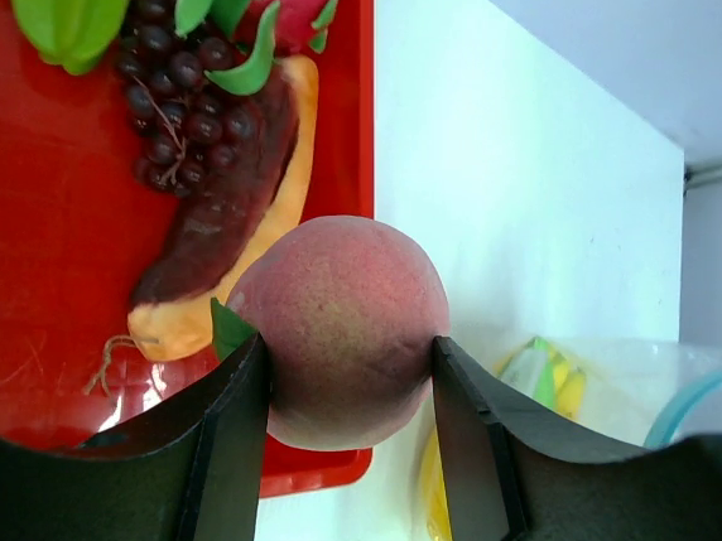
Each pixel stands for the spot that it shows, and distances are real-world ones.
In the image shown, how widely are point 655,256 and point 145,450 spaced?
773 mm

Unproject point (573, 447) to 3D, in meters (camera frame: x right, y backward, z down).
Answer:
(0.030, -0.067, 0.025)

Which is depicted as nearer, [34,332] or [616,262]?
[34,332]

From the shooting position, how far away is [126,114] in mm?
339

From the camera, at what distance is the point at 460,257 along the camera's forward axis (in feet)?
1.623

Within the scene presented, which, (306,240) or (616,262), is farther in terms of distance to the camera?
(616,262)

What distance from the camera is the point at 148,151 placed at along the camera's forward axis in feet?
0.991

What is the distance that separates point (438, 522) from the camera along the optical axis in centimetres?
39.8

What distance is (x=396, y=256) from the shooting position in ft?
0.471

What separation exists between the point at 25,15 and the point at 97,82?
0.189 ft

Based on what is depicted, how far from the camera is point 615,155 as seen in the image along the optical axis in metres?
0.666

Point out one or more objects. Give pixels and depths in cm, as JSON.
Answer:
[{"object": "red tray", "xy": [33, 231], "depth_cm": 30.4}, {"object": "papaya slice", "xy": [229, 218], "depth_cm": 34.6}]

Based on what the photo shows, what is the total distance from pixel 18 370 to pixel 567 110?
2.056 feet

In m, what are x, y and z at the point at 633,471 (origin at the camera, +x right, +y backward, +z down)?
(0.024, -0.042, 0.018)

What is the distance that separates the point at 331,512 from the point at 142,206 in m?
0.273

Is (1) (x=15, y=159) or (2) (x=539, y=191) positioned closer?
(1) (x=15, y=159)

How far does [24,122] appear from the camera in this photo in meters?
0.309

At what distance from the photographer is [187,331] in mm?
317
